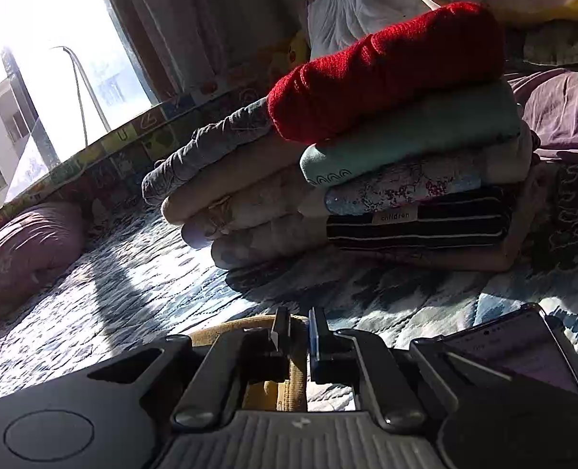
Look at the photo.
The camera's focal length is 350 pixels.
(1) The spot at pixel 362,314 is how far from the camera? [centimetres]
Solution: 26.5
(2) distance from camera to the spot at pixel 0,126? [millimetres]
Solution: 1416
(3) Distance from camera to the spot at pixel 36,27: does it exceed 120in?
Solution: No.
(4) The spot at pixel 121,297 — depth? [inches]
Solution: 22.0
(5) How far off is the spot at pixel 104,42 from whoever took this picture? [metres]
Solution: 1.556
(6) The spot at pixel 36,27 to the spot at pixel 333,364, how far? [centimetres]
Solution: 229.7
